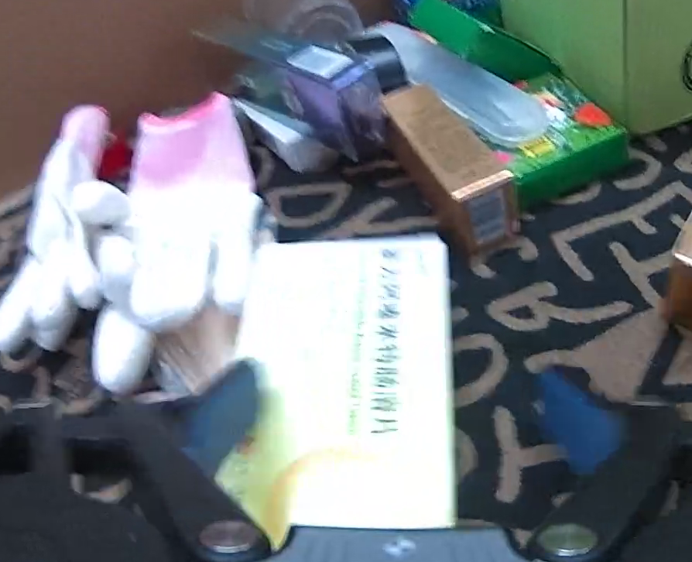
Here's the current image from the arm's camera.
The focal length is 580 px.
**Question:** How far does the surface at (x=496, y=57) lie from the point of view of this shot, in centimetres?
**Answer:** 25.5

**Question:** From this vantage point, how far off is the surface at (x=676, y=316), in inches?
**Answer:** 6.7

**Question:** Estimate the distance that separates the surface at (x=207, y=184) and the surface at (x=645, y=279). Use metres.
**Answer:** 0.208

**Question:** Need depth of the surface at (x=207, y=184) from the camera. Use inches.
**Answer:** 11.2

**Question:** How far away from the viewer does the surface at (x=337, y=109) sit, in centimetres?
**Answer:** 22.8

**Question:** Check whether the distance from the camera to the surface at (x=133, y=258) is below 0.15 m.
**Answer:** No

